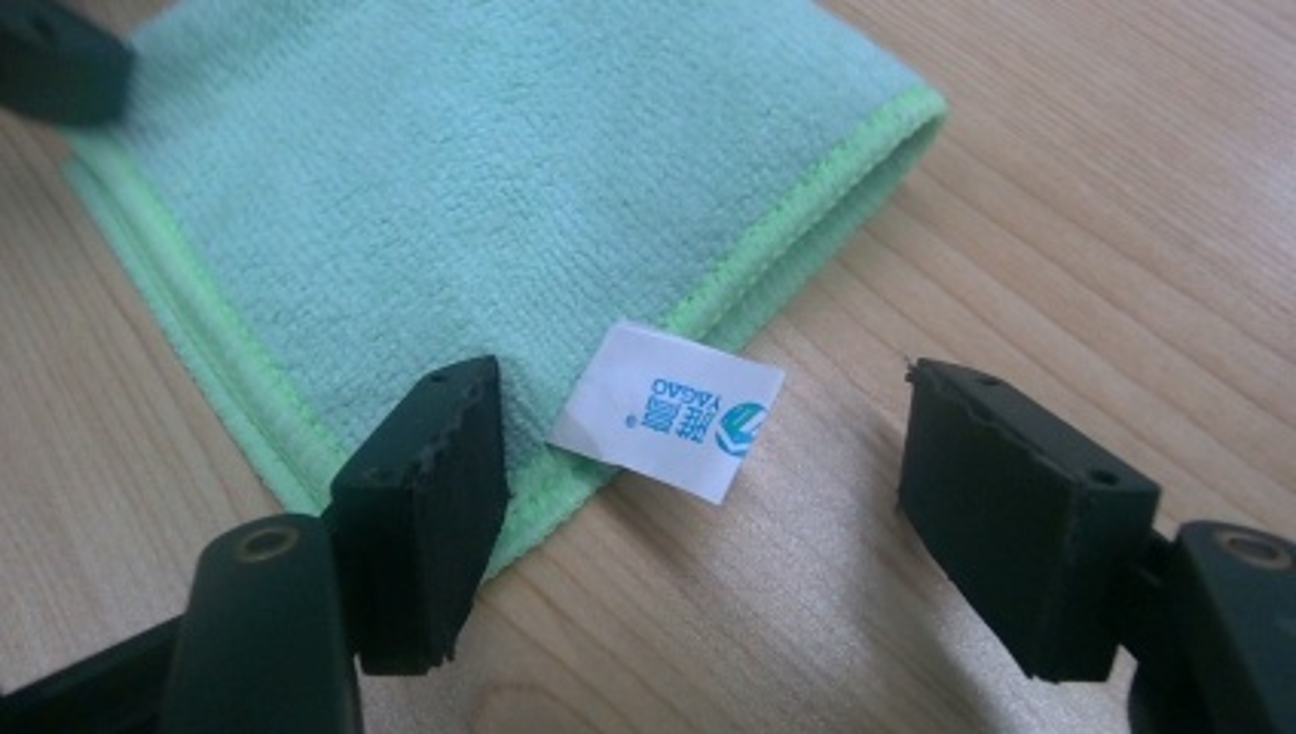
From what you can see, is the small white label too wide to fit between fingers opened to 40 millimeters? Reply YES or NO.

NO

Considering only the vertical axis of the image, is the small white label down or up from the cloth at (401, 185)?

down

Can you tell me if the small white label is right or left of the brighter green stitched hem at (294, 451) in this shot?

right

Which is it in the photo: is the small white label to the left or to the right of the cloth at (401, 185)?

right

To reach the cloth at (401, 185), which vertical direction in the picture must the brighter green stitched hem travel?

up

